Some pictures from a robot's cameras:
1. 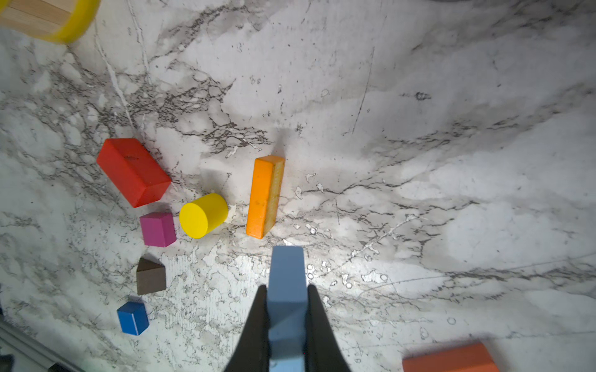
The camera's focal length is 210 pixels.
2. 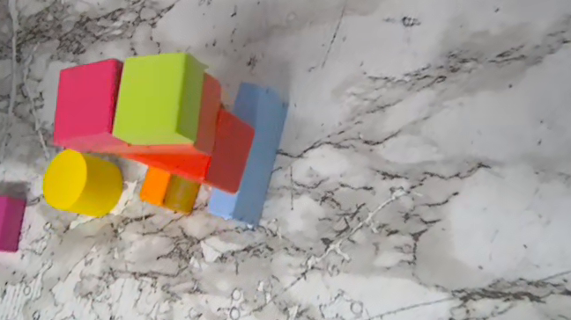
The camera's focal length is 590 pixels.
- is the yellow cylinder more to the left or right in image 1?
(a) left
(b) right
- a
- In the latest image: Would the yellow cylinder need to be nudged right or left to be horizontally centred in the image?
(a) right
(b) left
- a
